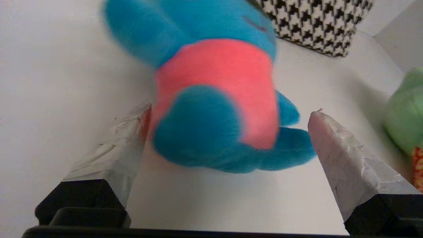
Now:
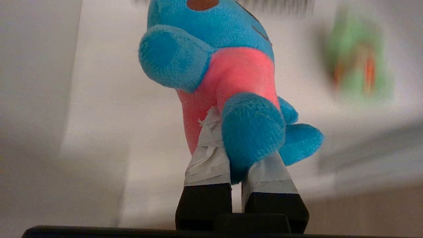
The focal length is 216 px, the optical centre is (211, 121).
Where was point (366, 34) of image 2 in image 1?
out of view
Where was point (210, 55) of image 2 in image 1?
moved
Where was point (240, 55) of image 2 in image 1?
moved
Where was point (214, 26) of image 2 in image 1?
moved
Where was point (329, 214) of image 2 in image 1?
out of view
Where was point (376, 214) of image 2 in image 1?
out of view
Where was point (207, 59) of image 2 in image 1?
moved
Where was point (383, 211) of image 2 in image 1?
out of view
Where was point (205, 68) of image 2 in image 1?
moved
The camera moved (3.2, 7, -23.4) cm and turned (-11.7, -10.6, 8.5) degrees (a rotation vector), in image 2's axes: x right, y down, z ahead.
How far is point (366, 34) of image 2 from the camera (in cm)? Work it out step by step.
In image 1: out of view, so can't triangulate
Depth ≈ 40.9 cm
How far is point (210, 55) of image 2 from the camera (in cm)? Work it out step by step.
In image 1: it moved, so can't triangulate
Depth ≈ 14.0 cm
